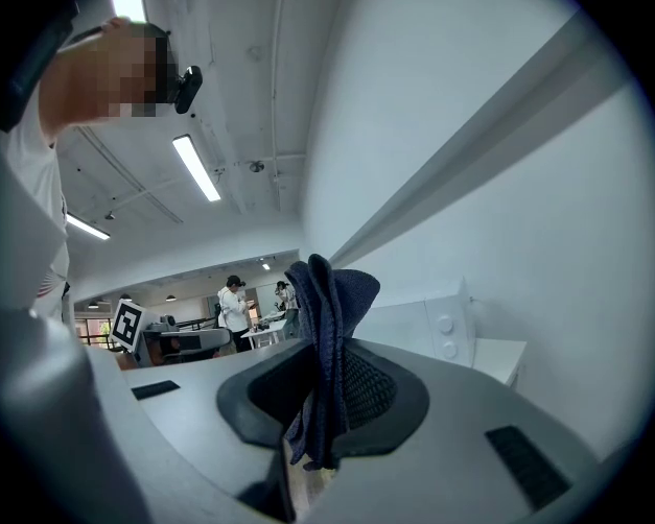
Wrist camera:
Input: 100 centimeters — is the surface at (454, 177) closer than that to the camera?
(a) Yes (b) No
Output: (a) Yes
Input: In terms of distance to the camera, which is greater: the cloth at (327, 308) or the surface at (370, 314)?
(a) the cloth at (327, 308) (b) the surface at (370, 314)
Output: (b) the surface at (370, 314)
Input: Estimate the distance between the camera and the surface at (353, 382).
(a) 7 centimeters (b) 13 centimeters (c) 22 centimeters
Output: (a) 7 centimeters
Input: What depth would a depth sensor at the camera report for the surface at (314, 171)?
(a) 192 centimeters (b) 103 centimeters
Output: (a) 192 centimeters
Input: Give the 3D distance separating the cloth at (327, 308) and the surface at (454, 177).
(a) 85 centimeters (b) 131 centimeters
Output: (a) 85 centimeters
Input: Checking: how far is the surface at (227, 215) from my camera right now?
(a) 340 centimeters (b) 580 centimeters
Output: (a) 340 centimeters
Input: From the viewpoint of this shot, is the surface at (420, 199) under 40 centimeters away?
(a) No (b) Yes
Output: (a) No
Input: Length of the straight line joining the surface at (227, 215) and the surface at (370, 314)?
(a) 408 centimeters (b) 731 centimeters
Output: (a) 408 centimeters
